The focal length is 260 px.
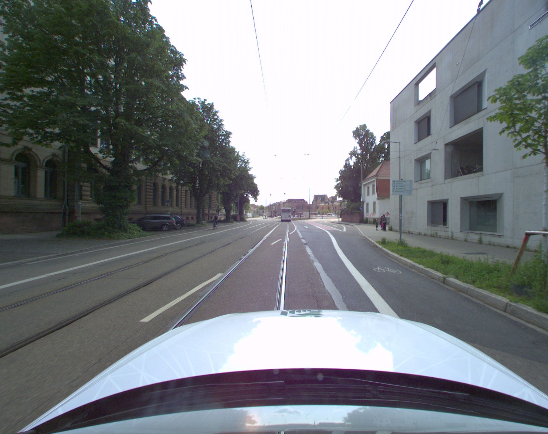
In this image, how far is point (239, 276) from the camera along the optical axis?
6501mm

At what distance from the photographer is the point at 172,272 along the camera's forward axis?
718 centimetres

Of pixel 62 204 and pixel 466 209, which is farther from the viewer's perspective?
pixel 62 204

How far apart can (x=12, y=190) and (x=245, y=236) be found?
1521 cm

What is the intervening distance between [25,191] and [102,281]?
63.3 feet

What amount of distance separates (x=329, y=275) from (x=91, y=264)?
738cm

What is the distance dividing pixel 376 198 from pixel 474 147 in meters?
25.3

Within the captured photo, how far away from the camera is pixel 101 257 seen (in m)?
10.2

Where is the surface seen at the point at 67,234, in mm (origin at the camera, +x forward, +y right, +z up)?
(17073, -12514, -1006)

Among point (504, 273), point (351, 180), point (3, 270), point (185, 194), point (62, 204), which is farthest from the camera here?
point (351, 180)

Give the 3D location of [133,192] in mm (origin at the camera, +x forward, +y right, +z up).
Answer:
(18289, -9334, 1626)

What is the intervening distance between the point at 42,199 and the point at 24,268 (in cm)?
1489

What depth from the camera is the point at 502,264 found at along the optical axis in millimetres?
5084

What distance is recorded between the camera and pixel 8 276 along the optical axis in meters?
7.49

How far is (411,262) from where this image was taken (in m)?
8.08

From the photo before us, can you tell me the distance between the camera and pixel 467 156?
54.3ft

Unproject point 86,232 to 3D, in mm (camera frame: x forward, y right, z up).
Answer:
(16980, -11363, -903)

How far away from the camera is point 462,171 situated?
50.6 ft

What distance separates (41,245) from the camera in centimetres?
1363

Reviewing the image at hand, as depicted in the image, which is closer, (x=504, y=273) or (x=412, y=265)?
(x=504, y=273)

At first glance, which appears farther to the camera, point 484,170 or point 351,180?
point 351,180

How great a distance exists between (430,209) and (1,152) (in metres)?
29.2

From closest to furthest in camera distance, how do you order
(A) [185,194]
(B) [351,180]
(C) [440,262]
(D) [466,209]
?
(C) [440,262]
(D) [466,209]
(A) [185,194]
(B) [351,180]
